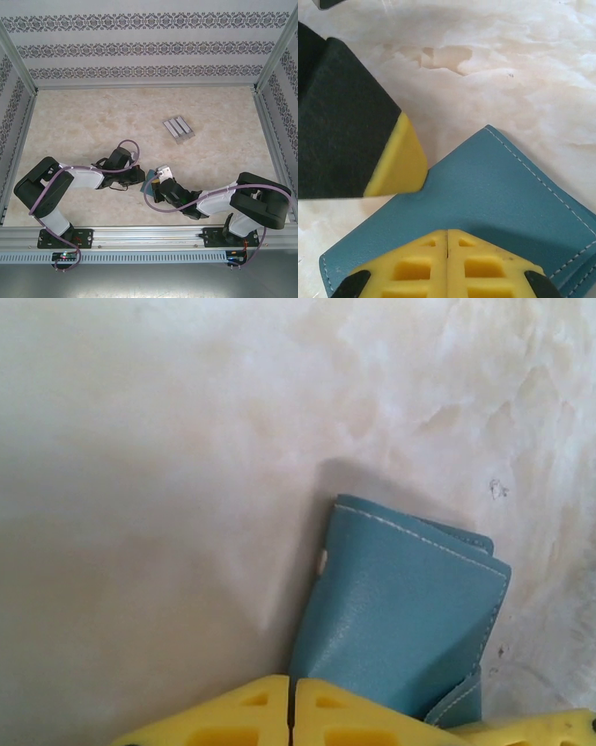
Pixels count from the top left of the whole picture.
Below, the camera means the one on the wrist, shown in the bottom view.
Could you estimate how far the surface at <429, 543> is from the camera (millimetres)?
109 mm
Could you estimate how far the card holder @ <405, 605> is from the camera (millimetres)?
106 mm
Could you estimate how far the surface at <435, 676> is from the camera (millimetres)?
119 mm
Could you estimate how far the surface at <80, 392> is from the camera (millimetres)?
65 mm
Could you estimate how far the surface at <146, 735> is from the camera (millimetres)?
65 mm
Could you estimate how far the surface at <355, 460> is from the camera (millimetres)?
110 mm
